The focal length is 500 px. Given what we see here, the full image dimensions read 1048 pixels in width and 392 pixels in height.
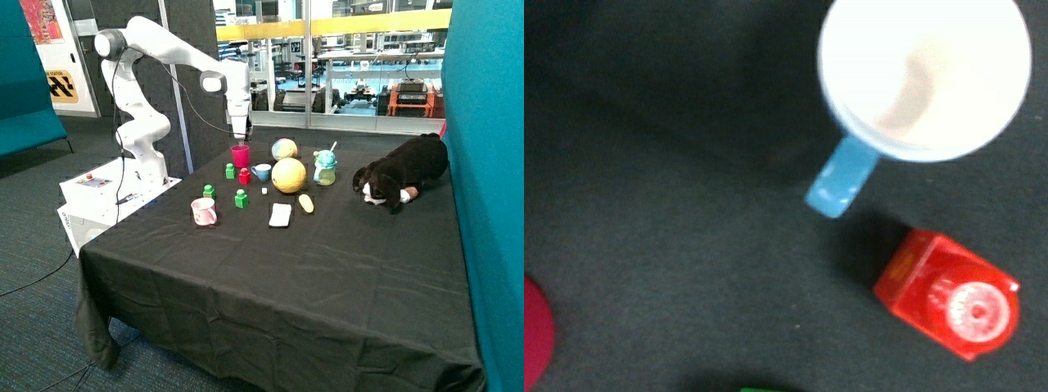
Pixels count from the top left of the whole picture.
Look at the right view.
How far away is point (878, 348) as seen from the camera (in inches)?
8.06

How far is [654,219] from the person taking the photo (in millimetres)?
207

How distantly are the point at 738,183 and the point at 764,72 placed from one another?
0.154 feet

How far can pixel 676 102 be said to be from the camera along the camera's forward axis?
20.6 cm

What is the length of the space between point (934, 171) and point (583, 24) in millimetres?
156

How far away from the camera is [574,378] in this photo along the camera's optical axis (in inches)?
8.17

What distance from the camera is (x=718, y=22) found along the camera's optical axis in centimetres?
20.6

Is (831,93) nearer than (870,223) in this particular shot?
Yes

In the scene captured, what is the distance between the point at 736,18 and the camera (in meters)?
0.206

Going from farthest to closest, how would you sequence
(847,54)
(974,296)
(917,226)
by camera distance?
(917,226)
(847,54)
(974,296)

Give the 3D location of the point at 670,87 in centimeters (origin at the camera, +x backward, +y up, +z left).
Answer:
(-20.6, 4.5, 4.8)

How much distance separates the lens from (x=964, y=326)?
14.7 cm

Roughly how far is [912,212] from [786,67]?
7.9 cm

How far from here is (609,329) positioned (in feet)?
0.679

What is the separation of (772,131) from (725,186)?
30 mm

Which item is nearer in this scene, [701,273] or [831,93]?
[831,93]

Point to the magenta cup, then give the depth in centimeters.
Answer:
(534, 334), 18.9 centimeters

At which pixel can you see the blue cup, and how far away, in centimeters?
(925,73), 19.5 centimeters

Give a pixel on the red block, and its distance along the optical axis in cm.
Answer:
(949, 294), 15.0 cm

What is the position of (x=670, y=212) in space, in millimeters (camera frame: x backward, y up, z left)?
(-207, -6, 48)
